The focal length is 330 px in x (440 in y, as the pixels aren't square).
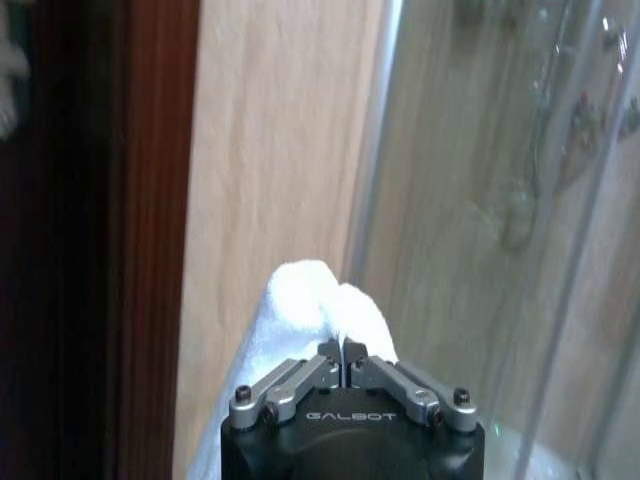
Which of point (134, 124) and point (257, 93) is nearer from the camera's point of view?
point (134, 124)

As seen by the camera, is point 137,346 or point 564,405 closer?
point 137,346

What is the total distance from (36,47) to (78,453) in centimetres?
32.0

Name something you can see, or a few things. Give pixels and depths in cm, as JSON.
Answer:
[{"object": "towel", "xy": [318, 300], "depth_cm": 19.3}]

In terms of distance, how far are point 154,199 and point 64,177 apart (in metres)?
0.095

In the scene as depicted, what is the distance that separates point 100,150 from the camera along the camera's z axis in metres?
0.315

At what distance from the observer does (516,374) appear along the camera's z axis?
26.05 inches

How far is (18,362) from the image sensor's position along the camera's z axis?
339 millimetres

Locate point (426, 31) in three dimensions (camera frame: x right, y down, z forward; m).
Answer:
(0.224, -0.338, 0.694)

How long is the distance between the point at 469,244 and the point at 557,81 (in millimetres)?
273

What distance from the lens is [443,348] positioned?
716 mm

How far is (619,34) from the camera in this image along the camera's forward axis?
1.832 feet

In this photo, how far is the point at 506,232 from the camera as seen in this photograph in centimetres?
65.0

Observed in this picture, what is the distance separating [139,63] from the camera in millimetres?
293

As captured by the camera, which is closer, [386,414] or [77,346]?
[386,414]

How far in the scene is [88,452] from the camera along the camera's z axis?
0.361m

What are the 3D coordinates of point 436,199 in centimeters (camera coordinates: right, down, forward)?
(24.8, -7.0, 70.4)

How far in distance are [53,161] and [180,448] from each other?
30.2cm
